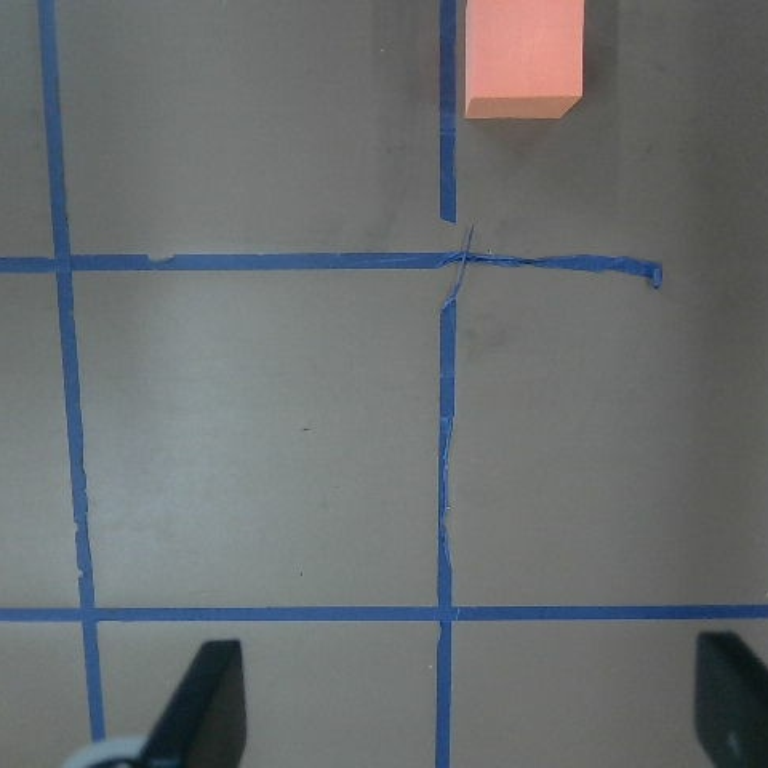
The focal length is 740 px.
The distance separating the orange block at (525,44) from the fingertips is 13.2 inches.
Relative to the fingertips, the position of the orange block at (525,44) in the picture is higher.
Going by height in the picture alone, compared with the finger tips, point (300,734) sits lower.
